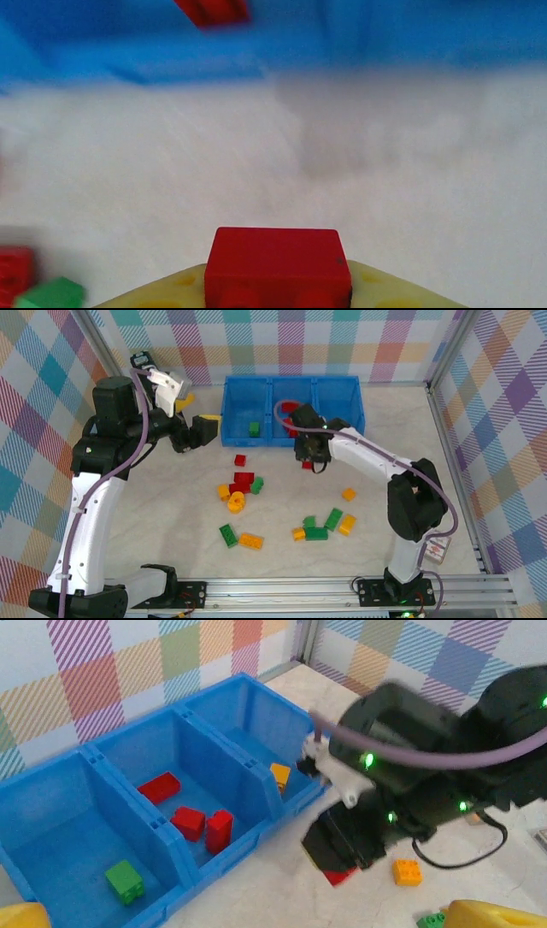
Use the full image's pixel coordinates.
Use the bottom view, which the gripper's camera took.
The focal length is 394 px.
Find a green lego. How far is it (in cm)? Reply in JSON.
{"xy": [126, 880], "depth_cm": 48.3}
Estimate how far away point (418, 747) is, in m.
0.274
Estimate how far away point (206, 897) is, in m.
0.513
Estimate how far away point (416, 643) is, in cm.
80.5
